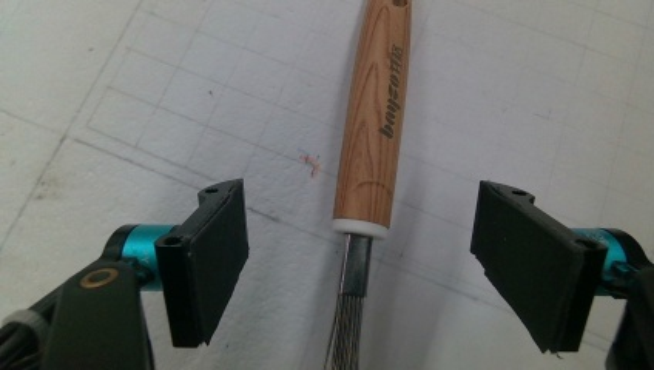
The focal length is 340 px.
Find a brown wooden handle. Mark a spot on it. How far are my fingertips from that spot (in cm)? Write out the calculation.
Where the fingertips would meet: pixel (355, 207), depth ≈ 11.4 cm
Brown wooden handle: pixel (378, 88), depth ≈ 12.2 cm
Ahead = object depth - fingertip depth = 12.2 - 11.4 = 0.8 cm
Right of the fingertips ≈ 0.9 cm
Down from the fingertips ≈ -4.2 cm
Straight-line distance = √(ahead² + right² + down²) = √(0.8² + 0.9² + (-4.2)²) = 4.4 cm
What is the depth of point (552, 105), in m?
0.15
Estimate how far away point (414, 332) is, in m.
0.13
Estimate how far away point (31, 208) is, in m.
0.13
